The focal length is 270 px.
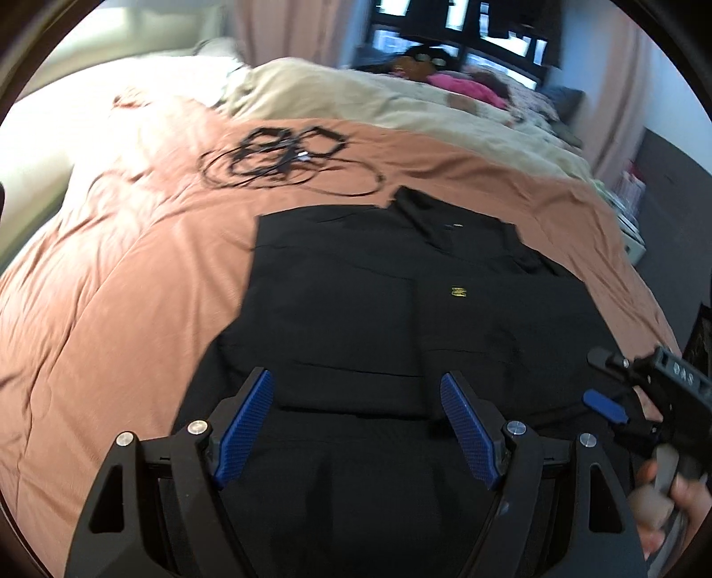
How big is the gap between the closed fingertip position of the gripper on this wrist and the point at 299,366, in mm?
94

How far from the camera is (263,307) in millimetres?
242

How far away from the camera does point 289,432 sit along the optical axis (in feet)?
0.594

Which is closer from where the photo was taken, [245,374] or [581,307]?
[245,374]

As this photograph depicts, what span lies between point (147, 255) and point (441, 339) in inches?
14.95

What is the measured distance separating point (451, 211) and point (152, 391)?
1.584 feet

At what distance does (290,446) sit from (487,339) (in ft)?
0.683

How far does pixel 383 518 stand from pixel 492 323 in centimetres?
21.9

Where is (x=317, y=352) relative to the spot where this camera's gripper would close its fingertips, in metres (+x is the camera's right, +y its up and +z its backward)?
(-0.029, -0.006, -0.091)

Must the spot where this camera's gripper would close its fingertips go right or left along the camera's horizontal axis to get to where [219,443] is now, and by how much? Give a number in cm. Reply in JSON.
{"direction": "left", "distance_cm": 3.8}

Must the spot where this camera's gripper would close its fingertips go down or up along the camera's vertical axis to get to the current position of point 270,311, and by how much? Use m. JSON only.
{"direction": "up", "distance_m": 0.027}

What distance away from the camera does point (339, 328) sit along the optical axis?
0.239 m

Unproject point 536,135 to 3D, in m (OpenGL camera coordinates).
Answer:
(1.009, 0.919, -1.052)

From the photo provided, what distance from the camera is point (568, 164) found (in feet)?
2.214

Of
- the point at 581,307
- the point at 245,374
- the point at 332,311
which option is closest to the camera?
the point at 245,374

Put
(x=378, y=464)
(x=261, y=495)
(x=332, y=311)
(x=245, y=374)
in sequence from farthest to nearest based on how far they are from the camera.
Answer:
(x=332, y=311), (x=245, y=374), (x=378, y=464), (x=261, y=495)

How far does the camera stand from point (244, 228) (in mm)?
355

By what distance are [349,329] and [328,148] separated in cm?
47.7

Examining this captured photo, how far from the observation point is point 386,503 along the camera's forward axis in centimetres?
15.2

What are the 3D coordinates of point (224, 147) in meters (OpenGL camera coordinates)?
(-0.283, 0.343, -0.492)

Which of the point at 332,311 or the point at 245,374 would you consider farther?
the point at 332,311

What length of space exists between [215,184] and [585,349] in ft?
2.137

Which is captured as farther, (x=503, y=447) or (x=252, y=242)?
(x=252, y=242)

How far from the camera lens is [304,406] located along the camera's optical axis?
0.640 ft

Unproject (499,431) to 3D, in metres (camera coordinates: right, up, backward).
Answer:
(0.046, -0.040, -0.070)

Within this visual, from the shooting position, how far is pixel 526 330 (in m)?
0.268

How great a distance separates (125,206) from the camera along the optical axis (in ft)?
1.179
